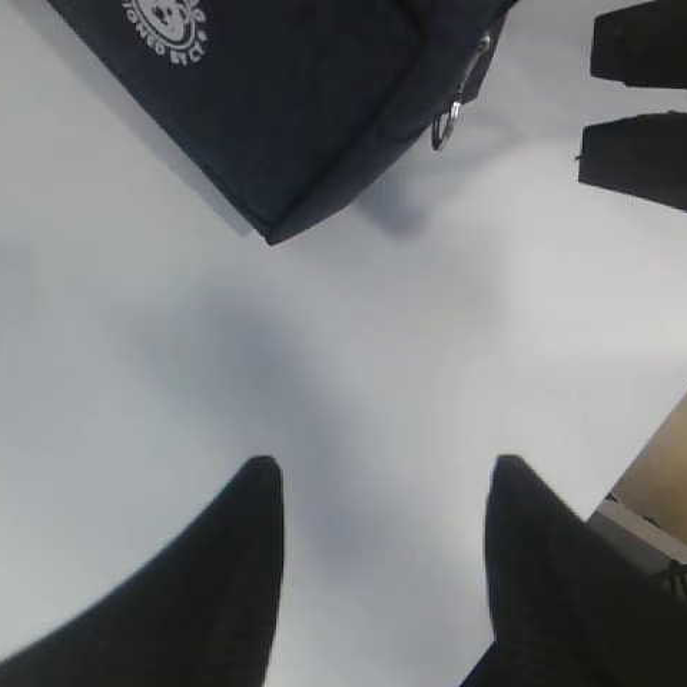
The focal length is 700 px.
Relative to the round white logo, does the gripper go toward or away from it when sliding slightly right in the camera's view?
Away from.
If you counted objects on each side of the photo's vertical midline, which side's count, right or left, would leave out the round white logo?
Right.
